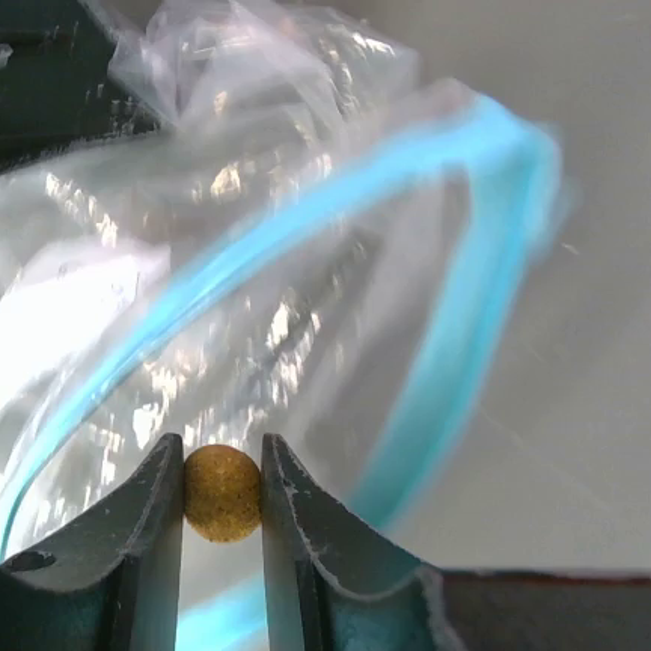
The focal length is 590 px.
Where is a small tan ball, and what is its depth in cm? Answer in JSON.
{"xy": [220, 473], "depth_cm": 12.7}
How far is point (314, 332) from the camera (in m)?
0.17
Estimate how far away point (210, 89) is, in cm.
16.1
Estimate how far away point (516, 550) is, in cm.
17.4
